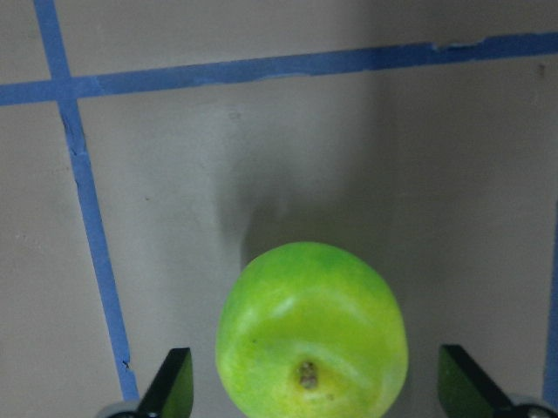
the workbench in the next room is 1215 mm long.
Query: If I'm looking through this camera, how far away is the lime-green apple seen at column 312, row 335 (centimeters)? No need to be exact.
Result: Around 15 centimeters
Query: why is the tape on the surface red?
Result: it's not red, it's blue
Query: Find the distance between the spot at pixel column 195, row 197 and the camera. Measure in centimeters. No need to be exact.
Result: Around 20 centimeters
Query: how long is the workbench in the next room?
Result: the workbench in the next room is 1215 mm long.
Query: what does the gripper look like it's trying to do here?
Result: it seems to be lining up to pick up the round green fruit.
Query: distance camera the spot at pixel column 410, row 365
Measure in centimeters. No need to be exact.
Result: Around 22 centimeters
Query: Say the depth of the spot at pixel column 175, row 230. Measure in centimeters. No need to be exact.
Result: Around 21 centimeters
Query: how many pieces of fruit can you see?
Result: just one
